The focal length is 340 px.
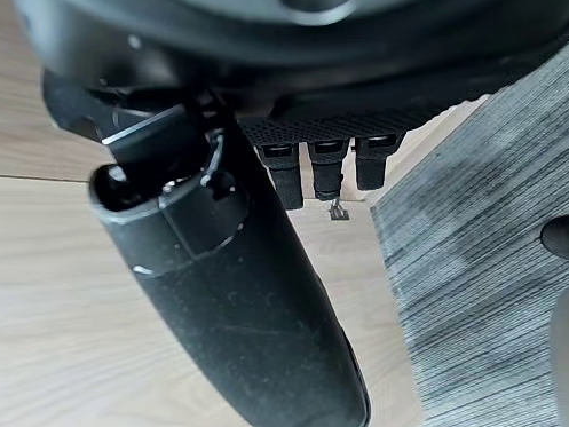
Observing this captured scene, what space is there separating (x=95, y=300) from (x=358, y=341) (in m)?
0.371

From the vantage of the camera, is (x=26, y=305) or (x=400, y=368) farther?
(x=400, y=368)

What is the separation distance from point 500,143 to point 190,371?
0.581m

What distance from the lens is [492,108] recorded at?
590mm

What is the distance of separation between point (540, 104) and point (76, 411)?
2.315 ft

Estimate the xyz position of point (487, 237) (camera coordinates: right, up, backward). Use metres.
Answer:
(0.346, -0.042, -0.596)

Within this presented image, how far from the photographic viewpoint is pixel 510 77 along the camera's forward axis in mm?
64

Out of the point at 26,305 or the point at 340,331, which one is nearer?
the point at 340,331

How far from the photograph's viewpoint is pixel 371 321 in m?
0.554

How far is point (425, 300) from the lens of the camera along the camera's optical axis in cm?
67.1

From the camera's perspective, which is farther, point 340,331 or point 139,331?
point 139,331

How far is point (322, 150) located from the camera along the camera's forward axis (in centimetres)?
13.8

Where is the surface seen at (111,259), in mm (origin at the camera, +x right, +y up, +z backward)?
(-171, -45, -338)

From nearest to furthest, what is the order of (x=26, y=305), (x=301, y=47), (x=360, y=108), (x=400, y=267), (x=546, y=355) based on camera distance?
(x=301, y=47)
(x=360, y=108)
(x=26, y=305)
(x=546, y=355)
(x=400, y=267)

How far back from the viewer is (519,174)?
0.564 m

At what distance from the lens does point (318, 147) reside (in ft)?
0.447

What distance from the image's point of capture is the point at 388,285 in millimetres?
617

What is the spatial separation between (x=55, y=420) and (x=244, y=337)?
0.976 feet

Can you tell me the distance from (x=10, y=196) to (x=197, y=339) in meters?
0.338

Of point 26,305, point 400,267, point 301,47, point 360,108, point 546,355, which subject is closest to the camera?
point 301,47

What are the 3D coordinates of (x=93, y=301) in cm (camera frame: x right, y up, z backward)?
(-17.6, -8.1, -31.5)

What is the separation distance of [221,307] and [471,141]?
660 mm

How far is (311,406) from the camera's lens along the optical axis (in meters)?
0.076
